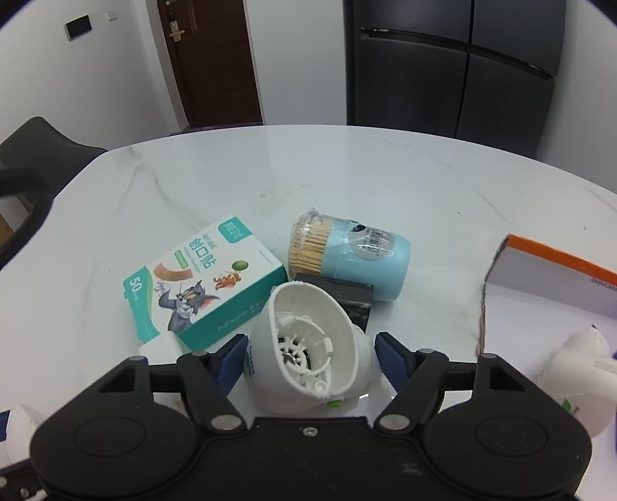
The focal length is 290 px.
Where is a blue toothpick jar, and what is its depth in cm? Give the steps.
Position in the image: (351, 262)
Edges: (290, 240), (406, 272)
Size in the image = sqrt((406 - 290)^2 + (272 - 240)^2) = 120 px
Real size ≈ 7.1 cm
Depth = focal length * real size / size in the image = 290 * 7.1 / 120 = 17.2 cm
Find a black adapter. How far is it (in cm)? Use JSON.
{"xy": [347, 299], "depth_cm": 15.2}
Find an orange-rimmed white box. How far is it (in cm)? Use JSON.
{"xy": [555, 262], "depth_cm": 14.6}
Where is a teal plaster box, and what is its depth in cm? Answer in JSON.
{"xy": [204, 285], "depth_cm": 16.8}
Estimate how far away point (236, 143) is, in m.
0.351
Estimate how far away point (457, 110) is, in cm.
89.4
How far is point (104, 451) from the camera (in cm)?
3.8
